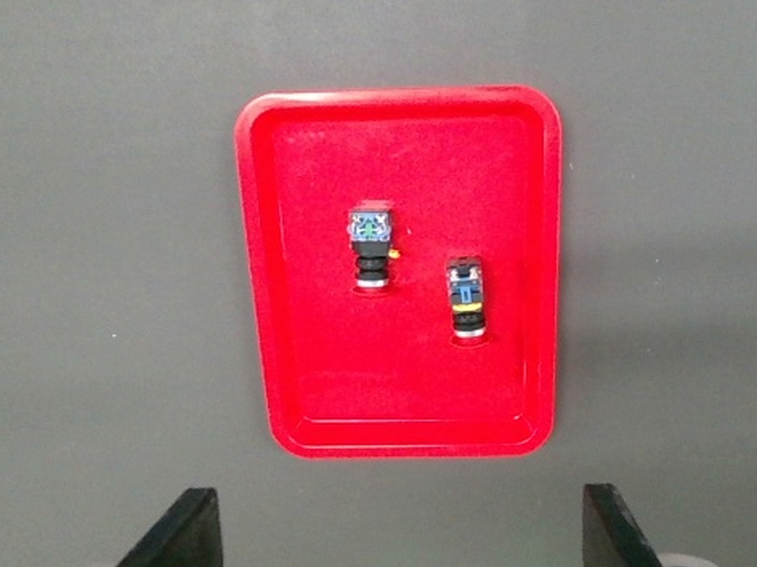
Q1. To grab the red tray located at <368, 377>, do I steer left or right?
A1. left

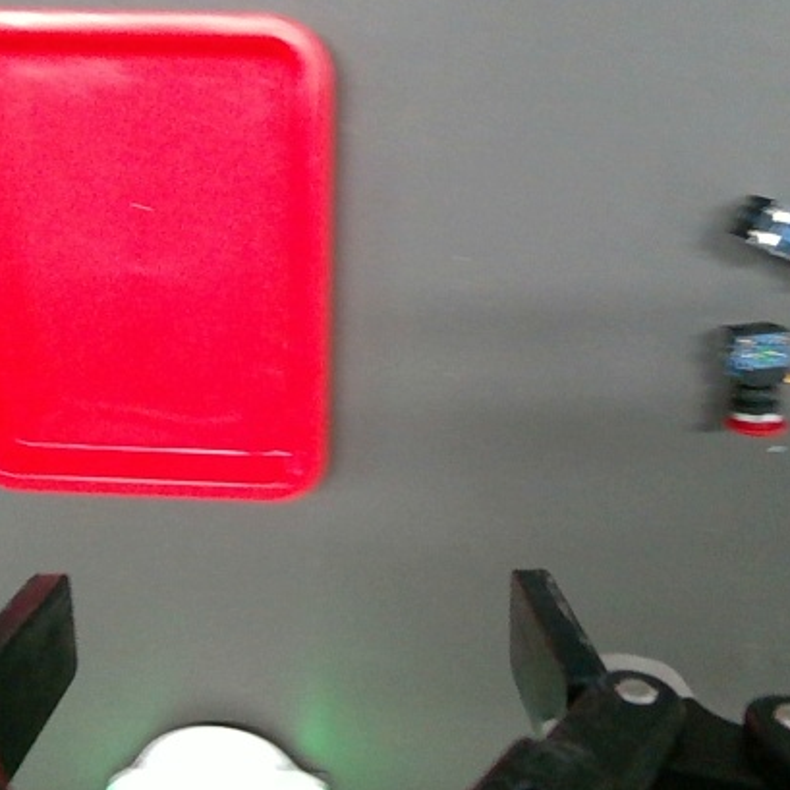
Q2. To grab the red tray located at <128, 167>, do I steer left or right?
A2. left

